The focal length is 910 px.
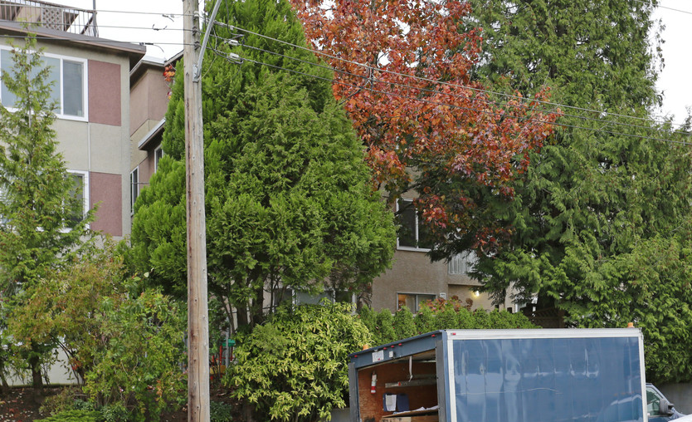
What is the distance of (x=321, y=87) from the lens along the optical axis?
17182 millimetres

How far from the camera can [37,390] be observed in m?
16.4

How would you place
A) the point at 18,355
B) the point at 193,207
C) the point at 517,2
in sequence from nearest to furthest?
the point at 193,207, the point at 18,355, the point at 517,2

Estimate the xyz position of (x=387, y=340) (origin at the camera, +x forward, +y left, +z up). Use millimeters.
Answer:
(17584, -809, -2490)

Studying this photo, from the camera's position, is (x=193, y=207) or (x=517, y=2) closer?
(x=193, y=207)

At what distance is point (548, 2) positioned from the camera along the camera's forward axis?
74.5 feet

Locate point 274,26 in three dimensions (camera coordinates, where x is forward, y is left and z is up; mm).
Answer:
(16752, 1294, 3331)

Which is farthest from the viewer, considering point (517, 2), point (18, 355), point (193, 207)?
point (517, 2)

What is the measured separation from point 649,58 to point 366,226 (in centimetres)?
1094

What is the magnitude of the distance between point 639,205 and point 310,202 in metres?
9.39

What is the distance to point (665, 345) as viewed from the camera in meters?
20.8

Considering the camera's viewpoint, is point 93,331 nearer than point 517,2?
Yes

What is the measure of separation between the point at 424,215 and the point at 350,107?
125 inches

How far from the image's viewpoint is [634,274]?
20282 millimetres

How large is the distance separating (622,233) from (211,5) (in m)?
10.7

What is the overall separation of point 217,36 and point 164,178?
265 centimetres

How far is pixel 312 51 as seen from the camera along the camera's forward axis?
1709 centimetres

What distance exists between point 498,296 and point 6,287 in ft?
39.2

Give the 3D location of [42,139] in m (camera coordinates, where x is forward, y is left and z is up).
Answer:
(16.85, 5.44, 1.27)

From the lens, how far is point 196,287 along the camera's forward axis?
12566mm

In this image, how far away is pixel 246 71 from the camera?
16.5m

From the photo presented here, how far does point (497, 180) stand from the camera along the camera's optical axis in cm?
2070

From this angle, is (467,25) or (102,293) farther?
(467,25)
